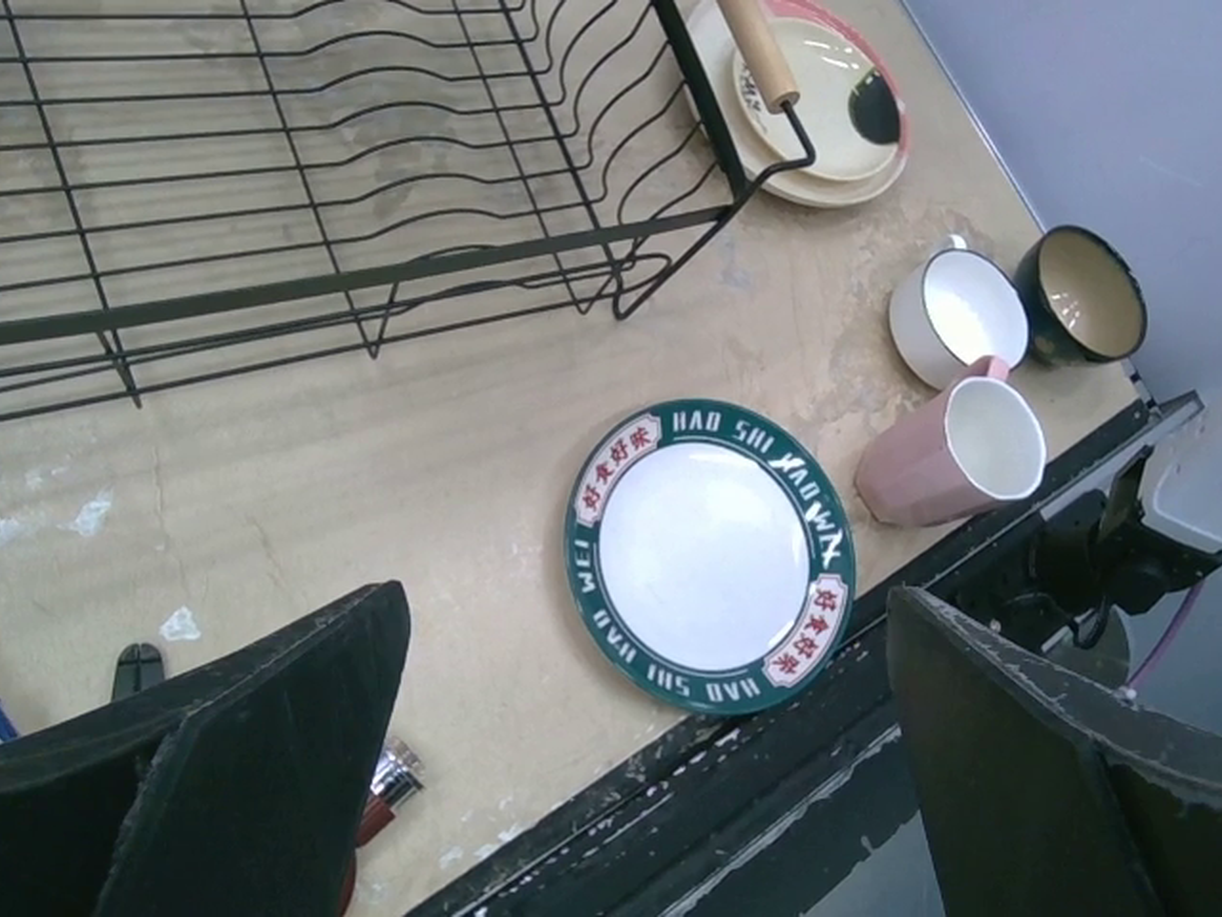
Q: If the rack at (x=226, y=186) is the target, which direction of camera turn would correct the aim, right or left?
A. left B. right
A: A. left
Q: Would nudging the camera leftward bring the white mug at (x=957, y=319) closer to the middle of the view?
A. yes B. no
A: B. no
Q: Would the NumPy slice img[:, :img.shape[1] // 2] include the part of the rack at (x=226, y=186)?
A. yes B. no
A: A. yes
